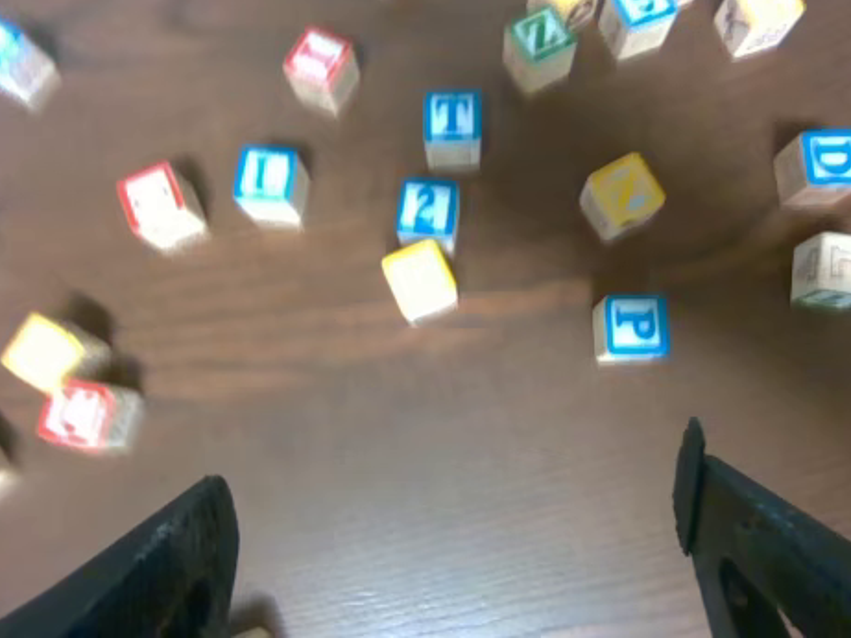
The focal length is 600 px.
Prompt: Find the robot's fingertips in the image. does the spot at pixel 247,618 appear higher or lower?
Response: Lower.

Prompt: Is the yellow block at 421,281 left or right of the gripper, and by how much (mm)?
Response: 14 millimetres to the left.

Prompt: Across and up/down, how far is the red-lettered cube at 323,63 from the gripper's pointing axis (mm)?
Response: 70 millimetres to the left, 55 millimetres up.

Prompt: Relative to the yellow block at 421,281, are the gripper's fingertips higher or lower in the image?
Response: Lower.

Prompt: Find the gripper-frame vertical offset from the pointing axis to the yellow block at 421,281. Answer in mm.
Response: 43 millimetres down.

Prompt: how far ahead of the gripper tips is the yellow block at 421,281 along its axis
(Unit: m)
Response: Around 0.207 metres.

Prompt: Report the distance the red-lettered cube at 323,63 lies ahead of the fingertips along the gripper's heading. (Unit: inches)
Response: Around 11.1 inches.

